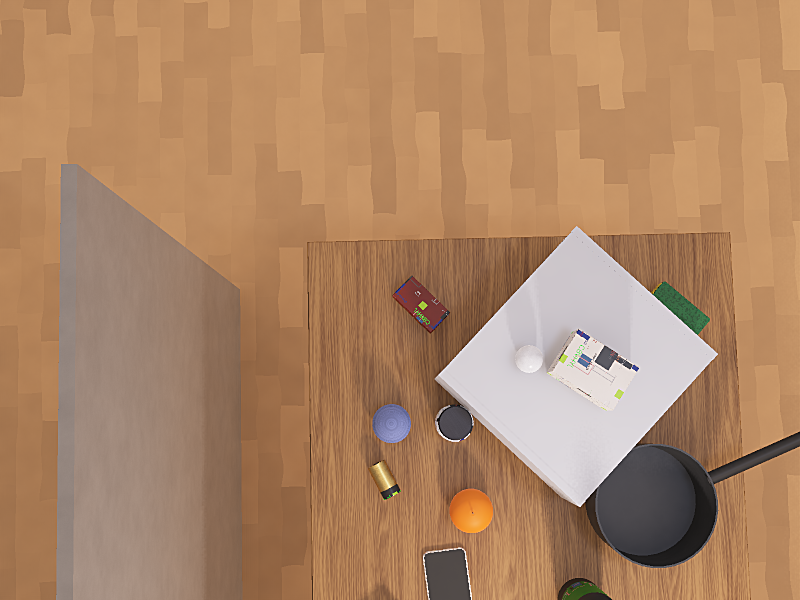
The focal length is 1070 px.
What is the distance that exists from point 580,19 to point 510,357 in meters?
1.370

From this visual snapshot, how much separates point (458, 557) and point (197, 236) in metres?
1.209

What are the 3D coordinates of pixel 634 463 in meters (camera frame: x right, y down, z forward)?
(0.407, 0.284, 1.850)

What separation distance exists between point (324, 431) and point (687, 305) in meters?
0.666

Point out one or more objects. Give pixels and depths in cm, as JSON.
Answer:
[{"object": "box", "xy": [421, 304], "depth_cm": 185.2}, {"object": "pot", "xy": [665, 502], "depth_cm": 184.3}]

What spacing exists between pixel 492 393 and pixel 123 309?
575mm

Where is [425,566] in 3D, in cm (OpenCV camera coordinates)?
(4.4, 45.7, 182.8)

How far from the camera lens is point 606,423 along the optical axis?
1.665 meters

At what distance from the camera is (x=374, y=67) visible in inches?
107.41

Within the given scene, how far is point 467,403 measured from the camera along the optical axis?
5.561ft

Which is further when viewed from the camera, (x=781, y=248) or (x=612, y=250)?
(x=781, y=248)

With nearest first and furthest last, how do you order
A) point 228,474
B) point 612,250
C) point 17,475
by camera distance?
point 612,250 → point 228,474 → point 17,475

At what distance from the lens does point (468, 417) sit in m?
1.768

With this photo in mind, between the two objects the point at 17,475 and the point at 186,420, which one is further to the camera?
the point at 17,475

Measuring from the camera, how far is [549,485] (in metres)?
1.822

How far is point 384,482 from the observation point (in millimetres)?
1819

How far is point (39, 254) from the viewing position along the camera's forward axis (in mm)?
2678

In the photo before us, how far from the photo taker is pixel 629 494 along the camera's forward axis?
6.052ft
